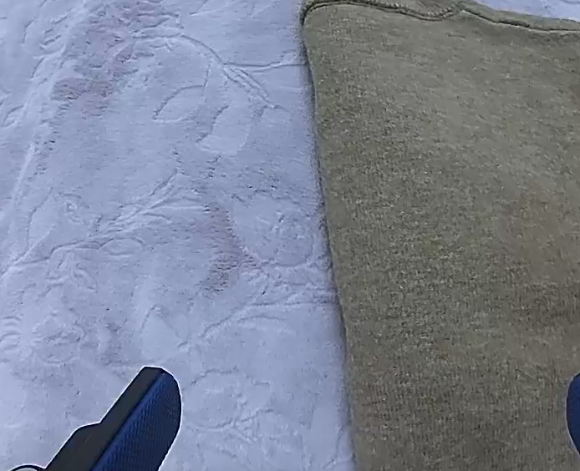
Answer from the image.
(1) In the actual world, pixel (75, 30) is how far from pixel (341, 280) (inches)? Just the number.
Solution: 8.9
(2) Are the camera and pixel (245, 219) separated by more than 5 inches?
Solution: Yes.
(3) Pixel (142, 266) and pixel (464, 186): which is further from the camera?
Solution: pixel (142, 266)
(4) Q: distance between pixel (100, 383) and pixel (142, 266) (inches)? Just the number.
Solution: 2.5
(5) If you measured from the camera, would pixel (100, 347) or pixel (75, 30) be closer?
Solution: pixel (100, 347)
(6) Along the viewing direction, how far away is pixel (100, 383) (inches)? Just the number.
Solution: 9.4
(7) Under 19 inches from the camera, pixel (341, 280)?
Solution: Yes.
